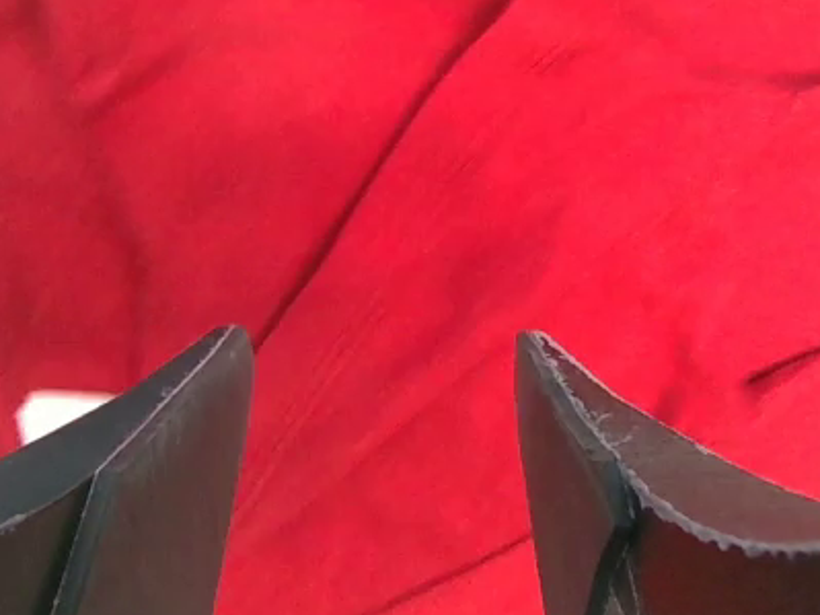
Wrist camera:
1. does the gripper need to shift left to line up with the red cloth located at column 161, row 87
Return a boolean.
true
